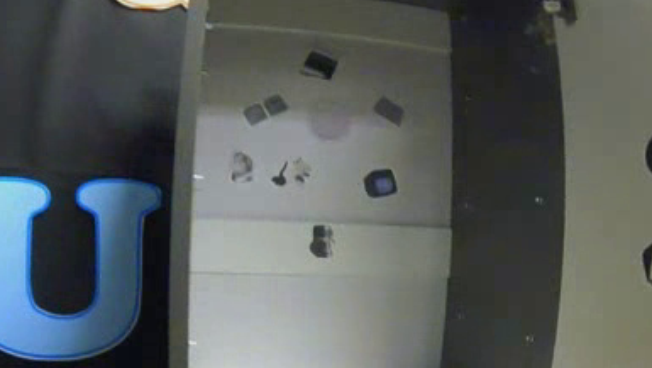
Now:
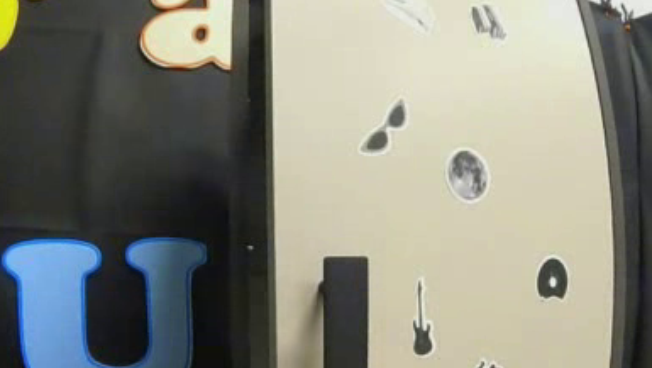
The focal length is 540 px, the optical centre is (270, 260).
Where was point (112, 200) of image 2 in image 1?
[66, 139]
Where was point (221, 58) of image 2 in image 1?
[188, 0]
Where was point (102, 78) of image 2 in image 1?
[66, 17]
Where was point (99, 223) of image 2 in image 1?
[50, 161]
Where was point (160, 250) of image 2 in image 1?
[112, 192]
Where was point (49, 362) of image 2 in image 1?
out of view
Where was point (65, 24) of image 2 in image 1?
out of view
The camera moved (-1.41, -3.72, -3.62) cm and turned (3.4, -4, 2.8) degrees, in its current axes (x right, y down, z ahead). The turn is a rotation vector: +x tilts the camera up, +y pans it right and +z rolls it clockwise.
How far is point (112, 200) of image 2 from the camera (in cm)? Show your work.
In image 1: (66, 139)
Lens distortion: too large to triangulate
Estimated depth ≈ 82.4 cm
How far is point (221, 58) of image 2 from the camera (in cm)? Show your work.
In image 1: (188, 0)
Lens distortion: too large to triangulate
Estimated depth ≈ 87.9 cm
